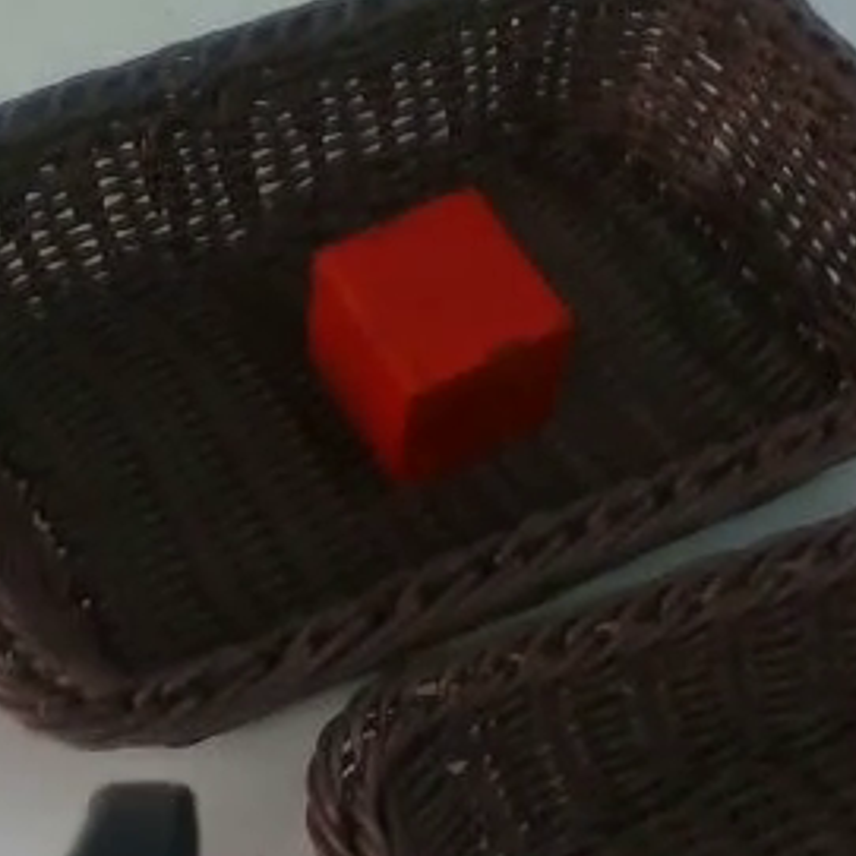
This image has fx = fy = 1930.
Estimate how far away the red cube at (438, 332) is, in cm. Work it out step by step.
Real size ~ 6.8 cm
Edge pixels: (380, 224), (500, 446)
Size in the image = sqrt((500 - 380)**2 + (446 - 224)**2) = 252 px
Depth = focal length * real size / size in the image = 1930 * 6.8 / 252 = 52.1 cm
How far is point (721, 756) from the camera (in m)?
0.473
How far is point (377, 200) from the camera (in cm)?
58.5
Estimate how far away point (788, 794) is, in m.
0.472
